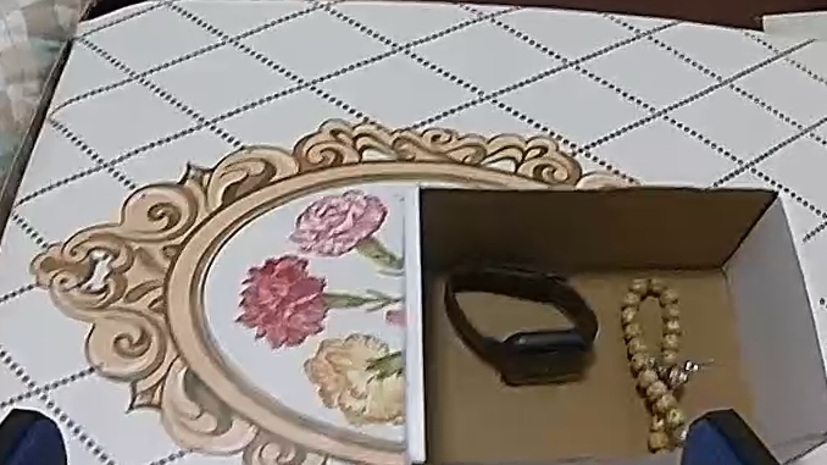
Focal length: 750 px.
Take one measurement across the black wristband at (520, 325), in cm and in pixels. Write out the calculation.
True span ≈ 5.6 cm
Opposite edges: (520, 266), (520, 385)
Span in pixels = 385 − 266 = 119 px
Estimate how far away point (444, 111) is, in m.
0.425
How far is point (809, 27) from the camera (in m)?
0.805
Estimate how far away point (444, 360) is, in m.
0.340
